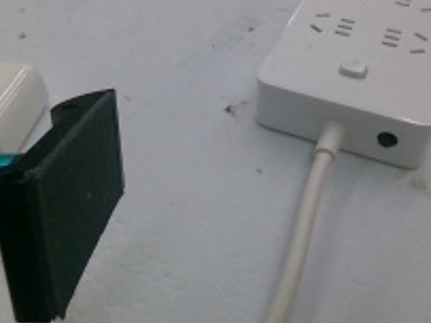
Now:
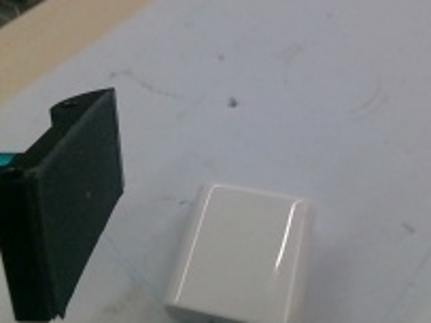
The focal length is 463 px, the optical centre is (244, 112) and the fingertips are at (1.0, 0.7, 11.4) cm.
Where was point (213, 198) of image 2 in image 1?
out of view
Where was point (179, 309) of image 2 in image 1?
out of view
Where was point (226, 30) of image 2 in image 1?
out of view
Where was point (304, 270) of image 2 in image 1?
[17, 108]
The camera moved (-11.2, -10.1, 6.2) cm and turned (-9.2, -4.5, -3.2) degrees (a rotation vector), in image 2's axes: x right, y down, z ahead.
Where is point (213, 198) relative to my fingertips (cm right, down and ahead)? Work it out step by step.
Match in image 1: out of view, so can't triangulate
Depth by eye ≈ 17.7 cm
Right of the camera = (x − centre x) × depth / focal length = (213 − 244) × 17.7 / 463 = -1.2 cm
Down from the camera = (y − centre y) × depth / focal length = (198 − 112) × 17.7 / 463 = 3.3 cm
Offset = (right, down, depth) − fingertips = (-1.2, 3.3, 17.7) − (1.0, 0.7, 11.4) = (-2.2, 2.6, 6.3) cm
Would the fingertips close on that exact spot? no
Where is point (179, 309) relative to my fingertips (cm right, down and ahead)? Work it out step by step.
Match in image 1: out of view, so can't triangulate
Depth by eye ≈ 15.5 cm
Right of the camera = (x − centre x) × depth / focal length = (179 − 244) × 15.5 / 463 = -2.2 cm
Down from the camera = (y − centre y) × depth / focal length = (309 − 112) × 15.5 / 463 = 6.6 cm
Offset = (right, down, depth) − fingertips = (-2.2, 6.6, 15.5) − (1.0, 0.7, 11.4) = (-3.2, 5.9, 4.1) cm
Would the fingertips close on that exact spot? no
